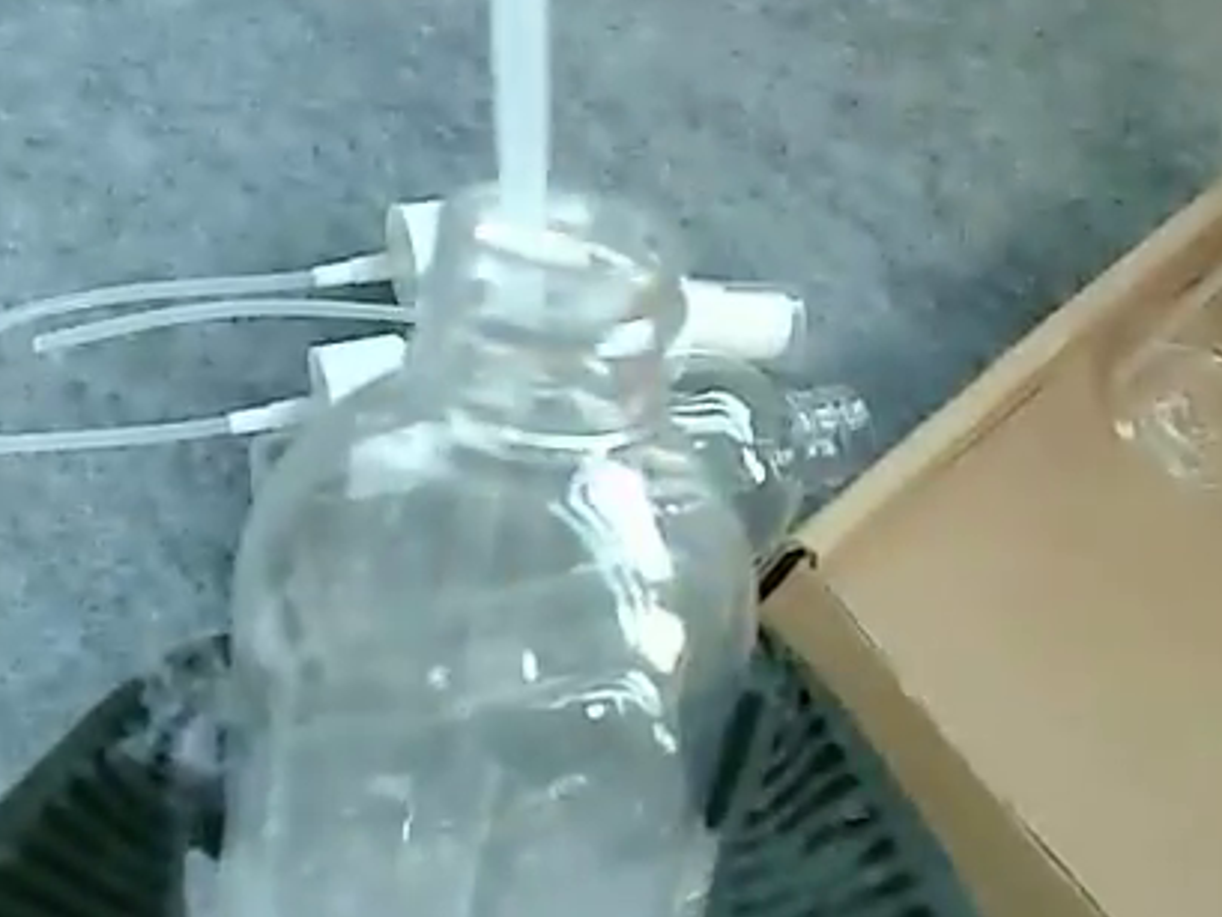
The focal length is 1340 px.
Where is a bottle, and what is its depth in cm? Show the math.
Pixel: (497, 574)
Opposite edges: (235, 649), (739, 679)
Apparent span = sqrt((739 - 235)^2 + (679 - 649)^2) = 505 px
Actual span: about 4.4 cm
Distance from the camera = focal length * actual span / apparent span = 1340 * 4.4 / 505 = 11.7 cm
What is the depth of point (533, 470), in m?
0.113
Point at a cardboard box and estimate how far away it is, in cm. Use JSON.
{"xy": [1142, 685], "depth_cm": 26.4}
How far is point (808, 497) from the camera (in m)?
0.249
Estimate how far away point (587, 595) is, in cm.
11.5
